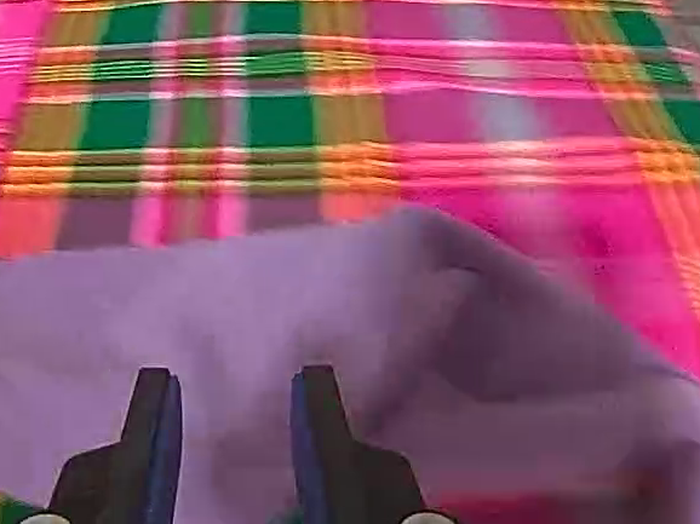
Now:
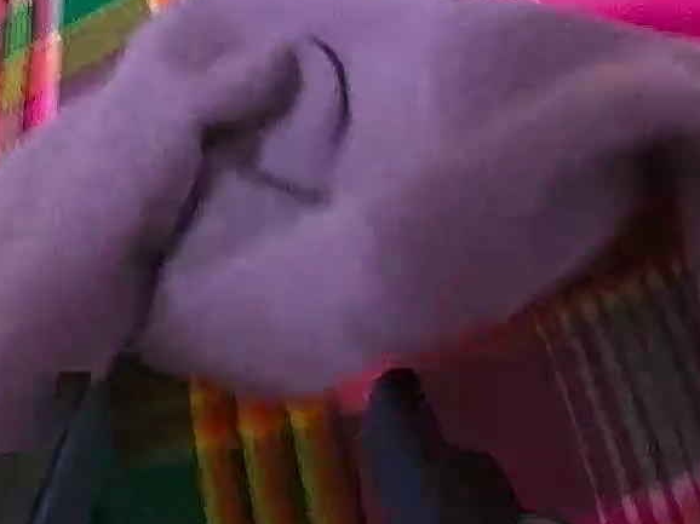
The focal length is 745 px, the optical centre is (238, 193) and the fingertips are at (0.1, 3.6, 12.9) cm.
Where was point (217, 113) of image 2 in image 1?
[432, 316]
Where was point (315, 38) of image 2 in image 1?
[492, 289]
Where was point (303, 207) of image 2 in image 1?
[470, 396]
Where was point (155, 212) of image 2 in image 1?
[387, 370]
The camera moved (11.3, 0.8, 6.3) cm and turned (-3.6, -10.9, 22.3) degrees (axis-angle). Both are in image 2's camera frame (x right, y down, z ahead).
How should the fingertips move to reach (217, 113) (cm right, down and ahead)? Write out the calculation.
In image 1: (432, 316)
Lens distortion: small
Without the rotation = (432, 316) rotated by (3.6, 10.9, -22.3) degrees = (615, 160)
Parallax in x = 615 - 217 = 398 px
Pixels from centre = 615 - 238 = 377 px
Depth = (focal length * move right - pixels from centre * move ahead) / parallax = (745 * 11.3 - 377 * 6.3) / 398 = (8418.5 - 2375.1) / 398 = 6043.4 / 398 = 15.2 cm
Right of the camera = (x - centre x) * depth / focal length = (217 - 238) * 15.2 / 745 = -0.4 cm
Down from the camera = (y - centre y) * depth / focal length = (113 - 193) * 15.2 / 745 = -1.6 cm
Offset = (right, down, depth) - fingertips = (-0.4, -1.6, 15.2) - (0.1, 3.6, 12.9) = (-0.5, -5.2, 2.3) cm
Between the fingers? no
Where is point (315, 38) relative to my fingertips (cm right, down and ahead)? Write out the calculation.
In image 1: (492, 289)
Lens distortion: small
Without the rotation = (492, 289) rotated by (3.6, 10.9, -22.3) degrees = (670, 108)
Parallax in x = 670 - 315 = 355 px
Pixels from centre = 670 - 238 = 432 px
Depth = (focal length * move right - pixels from centre * move ahead) / parallax = (745 * 11.3 - 432 * 6.3) / 355 = (8418.5 - 2721.6) / 355 = 5696.9 / 355 = 16.0 cm
Right of the camera = (x - centre x) * depth / focal length = (315 - 238) * 16.0 / 745 = 1.7 cm
Down from the camera = (y - centre y) * depth / focal length = (38 - 193) * 16.0 / 745 = -3.3 cm
Offset = (right, down, depth) - fingertips = (1.7, -3.3, 16.0) - (0.1, 3.6, 12.9) = (1.6, -6.9, 3.1) cm
Between the fingers? no
